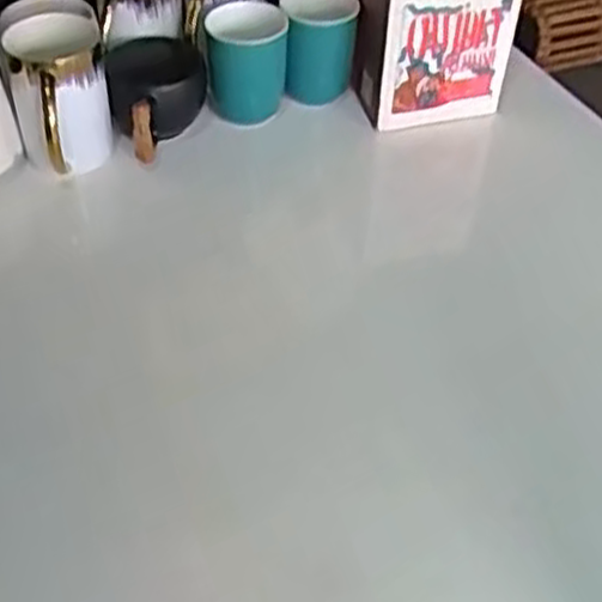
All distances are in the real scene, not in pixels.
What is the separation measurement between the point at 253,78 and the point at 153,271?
7.19 inches

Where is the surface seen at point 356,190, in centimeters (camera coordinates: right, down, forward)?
(4.7, -9.5, 79.7)

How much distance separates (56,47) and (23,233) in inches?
5.83

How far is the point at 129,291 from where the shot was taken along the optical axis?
79.6 cm

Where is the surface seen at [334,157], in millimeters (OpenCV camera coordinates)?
(28, -121, 778)

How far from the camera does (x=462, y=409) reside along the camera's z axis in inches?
22.57

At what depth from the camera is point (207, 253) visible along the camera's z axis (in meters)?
0.80

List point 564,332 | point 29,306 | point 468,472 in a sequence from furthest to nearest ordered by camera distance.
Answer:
1. point 29,306
2. point 564,332
3. point 468,472

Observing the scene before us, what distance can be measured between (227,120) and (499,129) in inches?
9.18

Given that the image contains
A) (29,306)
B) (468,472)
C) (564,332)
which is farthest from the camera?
(29,306)

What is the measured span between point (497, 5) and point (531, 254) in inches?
7.88

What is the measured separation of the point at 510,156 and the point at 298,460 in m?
0.40

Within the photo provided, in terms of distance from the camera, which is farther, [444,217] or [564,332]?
[444,217]

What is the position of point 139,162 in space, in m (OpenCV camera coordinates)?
(-0.129, -0.111, 0.727)

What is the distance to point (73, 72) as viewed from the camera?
2.155 feet

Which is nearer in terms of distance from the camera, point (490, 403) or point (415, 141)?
point (490, 403)

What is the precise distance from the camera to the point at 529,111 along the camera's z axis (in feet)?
2.61

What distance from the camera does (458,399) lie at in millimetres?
577

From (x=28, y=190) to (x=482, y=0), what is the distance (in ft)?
1.24

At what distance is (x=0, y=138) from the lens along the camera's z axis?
2.247 ft

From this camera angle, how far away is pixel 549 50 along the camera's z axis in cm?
197.3

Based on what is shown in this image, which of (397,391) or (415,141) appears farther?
(415,141)

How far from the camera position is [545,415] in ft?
1.91
